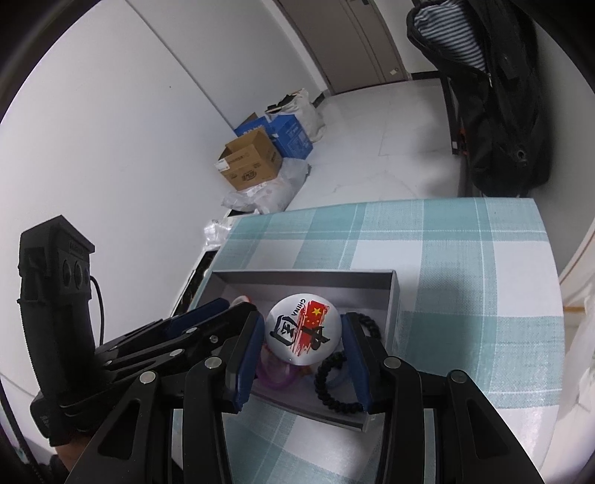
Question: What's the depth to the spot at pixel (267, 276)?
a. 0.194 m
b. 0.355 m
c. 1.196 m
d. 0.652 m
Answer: a.

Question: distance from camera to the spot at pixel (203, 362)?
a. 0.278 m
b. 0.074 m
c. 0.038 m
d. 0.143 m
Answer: b.

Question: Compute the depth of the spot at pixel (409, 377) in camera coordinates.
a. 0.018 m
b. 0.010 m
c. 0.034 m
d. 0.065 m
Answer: d.

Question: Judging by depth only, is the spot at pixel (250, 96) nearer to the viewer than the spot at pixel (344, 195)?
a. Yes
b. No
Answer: b.

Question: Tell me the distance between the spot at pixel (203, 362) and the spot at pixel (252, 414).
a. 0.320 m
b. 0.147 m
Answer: b.

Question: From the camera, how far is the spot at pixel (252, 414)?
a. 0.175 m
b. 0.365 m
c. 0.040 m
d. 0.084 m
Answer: a.

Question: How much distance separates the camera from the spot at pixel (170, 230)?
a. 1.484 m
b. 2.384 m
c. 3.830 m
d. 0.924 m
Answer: d.

